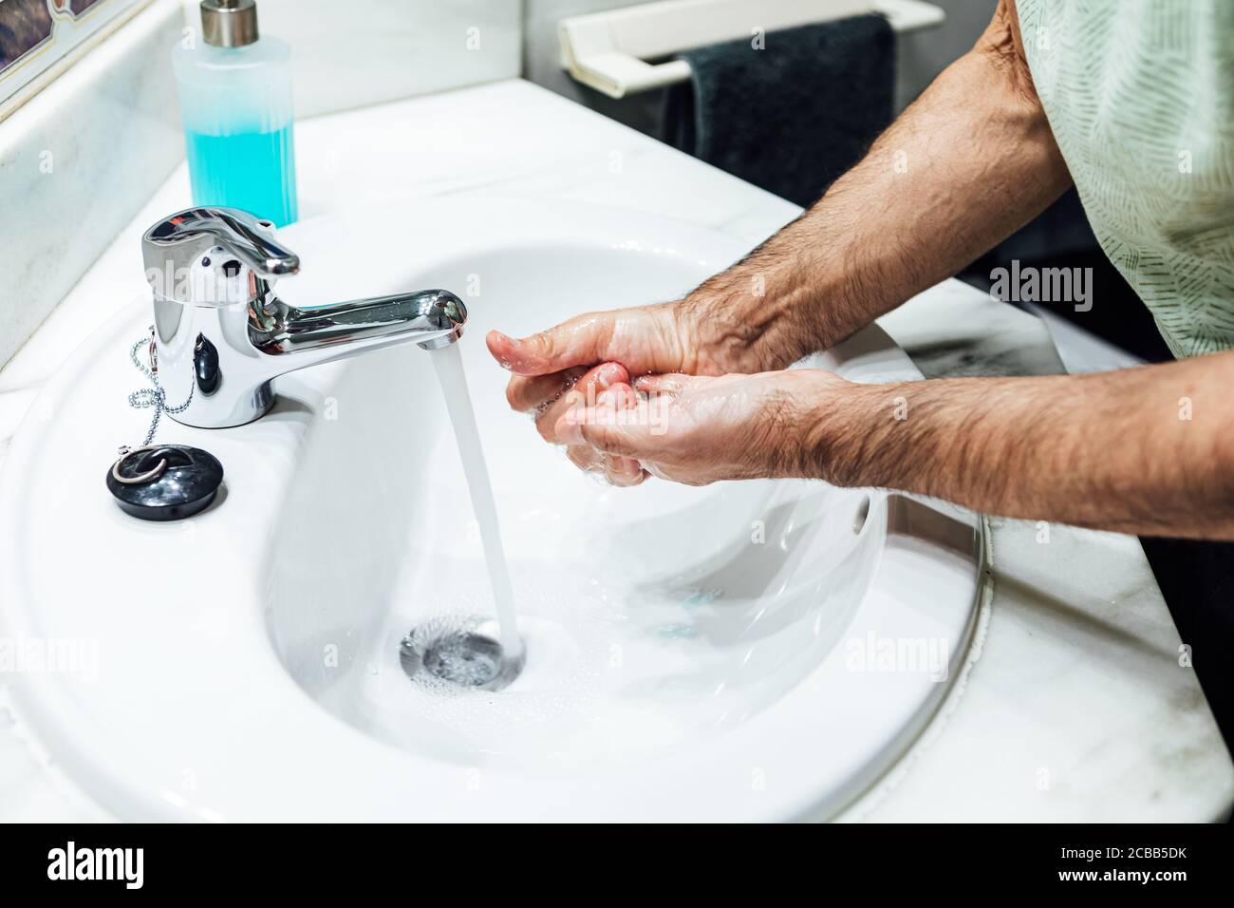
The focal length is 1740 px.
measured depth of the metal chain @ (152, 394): 31.9 in
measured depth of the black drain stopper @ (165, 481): 29.4 in
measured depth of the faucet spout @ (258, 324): 30.5 in
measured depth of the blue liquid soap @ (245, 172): 37.0 in
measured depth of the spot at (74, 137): 35.6 in
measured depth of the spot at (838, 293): 35.6 in
